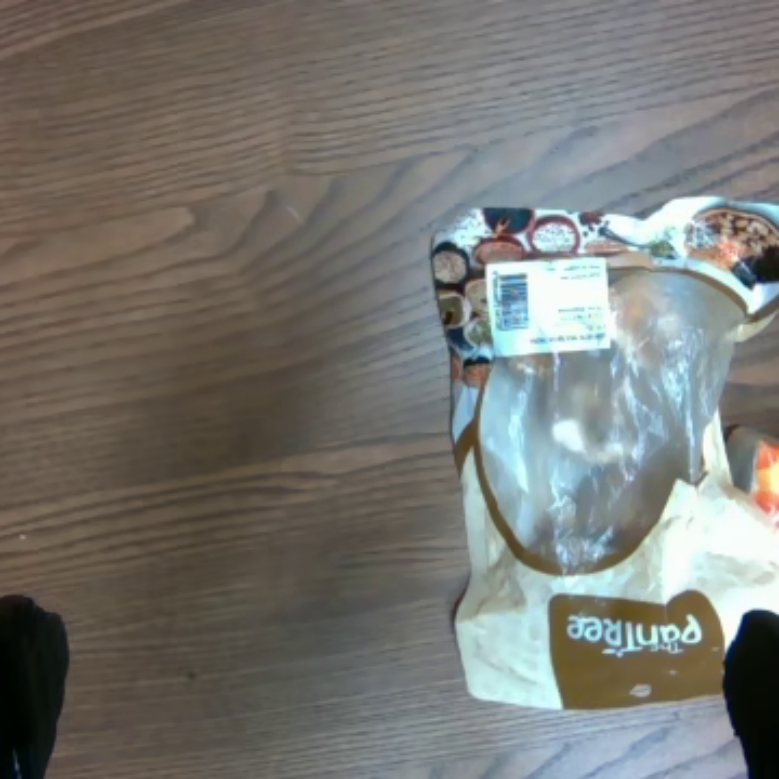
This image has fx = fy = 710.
Question: For horizontal centring in the photo, must the white label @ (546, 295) travel left or right?
Answer: left

Question: Is the white label wider than 0.065 m in width? (yes/no)
Answer: no

